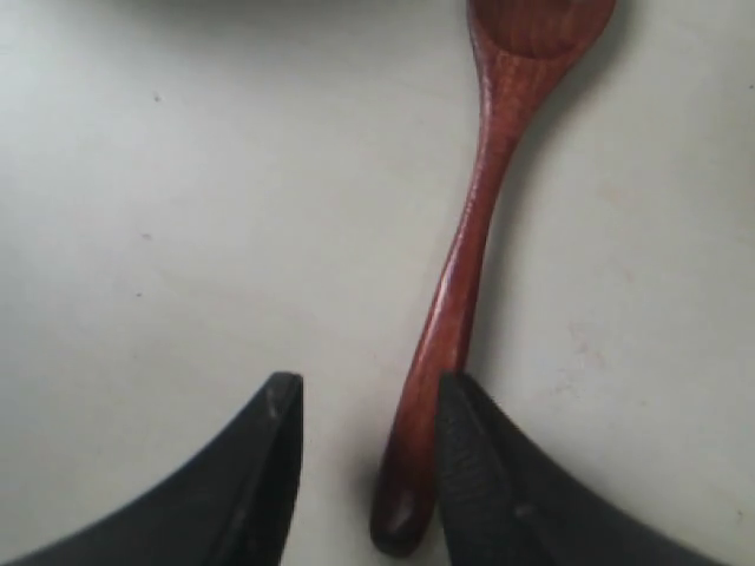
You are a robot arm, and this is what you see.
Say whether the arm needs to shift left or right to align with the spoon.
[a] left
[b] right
[b]
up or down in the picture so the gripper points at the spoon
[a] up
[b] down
[a]
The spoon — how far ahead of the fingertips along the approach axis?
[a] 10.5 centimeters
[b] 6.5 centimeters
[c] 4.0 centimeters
[b]
